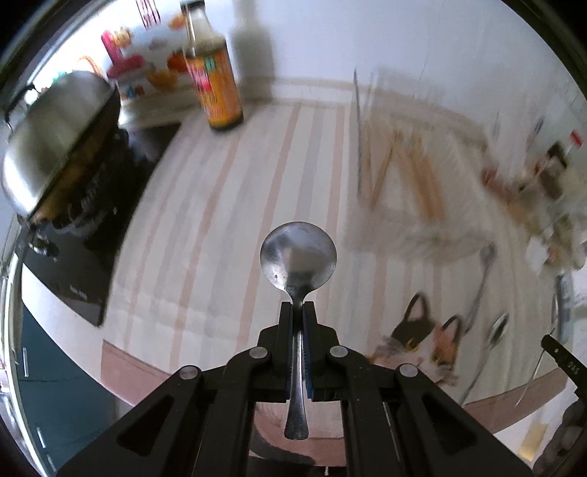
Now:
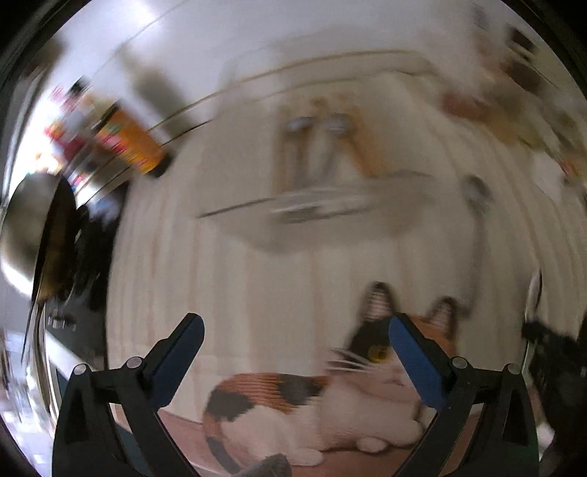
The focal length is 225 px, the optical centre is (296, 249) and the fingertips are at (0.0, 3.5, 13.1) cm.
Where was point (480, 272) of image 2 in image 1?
[479, 305]
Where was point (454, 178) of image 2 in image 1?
[477, 235]
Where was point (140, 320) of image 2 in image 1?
[173, 274]
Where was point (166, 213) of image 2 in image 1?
[231, 172]
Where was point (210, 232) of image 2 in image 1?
[288, 209]
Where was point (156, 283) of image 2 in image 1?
[208, 239]
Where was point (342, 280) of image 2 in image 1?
[396, 284]
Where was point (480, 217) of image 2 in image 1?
[487, 269]
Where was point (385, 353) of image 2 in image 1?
[416, 345]
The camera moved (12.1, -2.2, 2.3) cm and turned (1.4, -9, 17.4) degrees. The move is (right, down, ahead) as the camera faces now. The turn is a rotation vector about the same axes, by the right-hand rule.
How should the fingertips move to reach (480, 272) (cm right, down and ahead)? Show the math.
Match in image 1: (479, 305)
Lens distortion: too large to triangulate
Depth: about 15.7 cm
Right of the camera: about 17.0 cm
Down from the camera: about 2.1 cm
Offset = (right, down, depth) - fingertips = (17.0, 2.1, 15.7) - (0.0, 3.5, 13.1) = (17.0, -1.4, 2.6) cm
Between the fingers? no
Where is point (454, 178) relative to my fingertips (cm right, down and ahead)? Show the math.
Match in image 1: (477, 235)
Lens distortion: too large to triangulate
Depth: about 18.9 cm
Right of the camera: about 16.8 cm
Down from the camera: about -7.6 cm
Offset = (right, down, depth) - fingertips = (16.8, -7.6, 18.9) - (0.0, 3.5, 13.1) = (16.8, -11.1, 5.8) cm
Between the fingers? no
